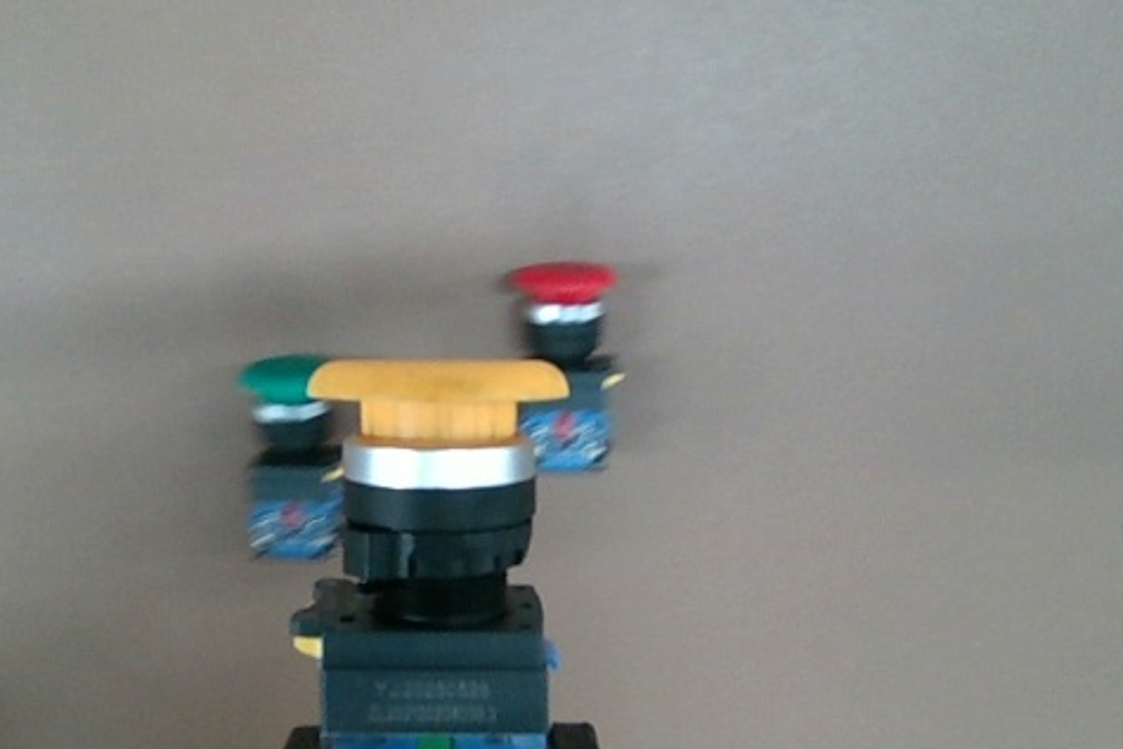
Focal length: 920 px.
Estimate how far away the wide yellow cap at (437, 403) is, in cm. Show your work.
Real size ≈ 1.4 cm
Endpoints: (437, 360), (437, 445)
Apparent size = 445 - 360 = 85 px
Depth = focal length × real size / apparent size = 920 × 1.4 / 85 = 15.2 cm
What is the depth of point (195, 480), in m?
0.394
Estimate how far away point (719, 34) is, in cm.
33.8
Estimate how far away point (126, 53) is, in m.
0.346
